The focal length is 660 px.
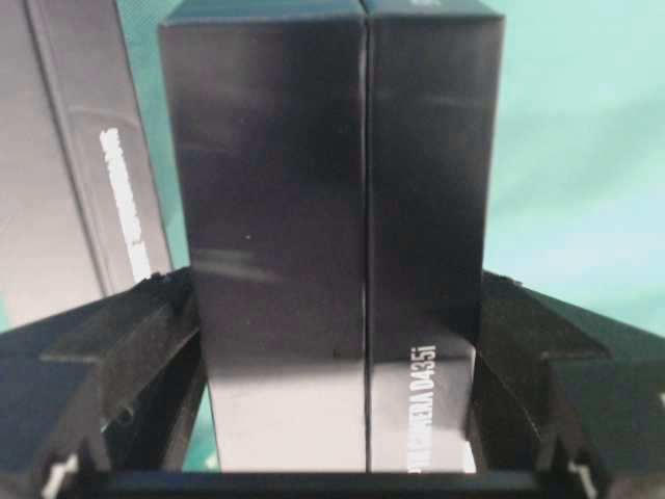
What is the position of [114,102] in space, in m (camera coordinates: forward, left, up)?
(0.196, 0.062, 0.042)

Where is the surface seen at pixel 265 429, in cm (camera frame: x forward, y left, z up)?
(12.8, 1.1, -3.6)

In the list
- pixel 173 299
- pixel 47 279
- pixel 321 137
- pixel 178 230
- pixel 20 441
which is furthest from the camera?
pixel 178 230

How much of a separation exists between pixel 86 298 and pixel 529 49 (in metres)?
0.242

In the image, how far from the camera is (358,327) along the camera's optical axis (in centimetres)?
12.0

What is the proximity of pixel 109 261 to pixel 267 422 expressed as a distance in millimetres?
113

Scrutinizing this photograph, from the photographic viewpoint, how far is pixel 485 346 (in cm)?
12.2

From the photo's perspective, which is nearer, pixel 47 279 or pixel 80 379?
pixel 80 379

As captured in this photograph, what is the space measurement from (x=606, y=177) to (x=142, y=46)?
0.877 feet

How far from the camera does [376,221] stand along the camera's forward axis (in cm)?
11.0

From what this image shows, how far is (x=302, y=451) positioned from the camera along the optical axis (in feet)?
0.429

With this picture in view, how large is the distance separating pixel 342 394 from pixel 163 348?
35 mm

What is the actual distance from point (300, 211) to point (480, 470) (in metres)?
0.063

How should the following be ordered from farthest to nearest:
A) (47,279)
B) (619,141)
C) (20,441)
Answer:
1. (619,141)
2. (47,279)
3. (20,441)

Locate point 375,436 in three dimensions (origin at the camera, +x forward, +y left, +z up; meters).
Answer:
(0.131, -0.011, -0.038)

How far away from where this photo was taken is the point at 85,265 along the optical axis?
0.711ft

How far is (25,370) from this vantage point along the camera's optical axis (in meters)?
0.092

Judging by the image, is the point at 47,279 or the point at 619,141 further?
the point at 619,141

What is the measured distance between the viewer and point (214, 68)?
95mm

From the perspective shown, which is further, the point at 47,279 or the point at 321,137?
the point at 47,279

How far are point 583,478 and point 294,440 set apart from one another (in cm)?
6.0

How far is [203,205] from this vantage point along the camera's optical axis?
0.106m

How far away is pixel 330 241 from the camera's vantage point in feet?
0.364
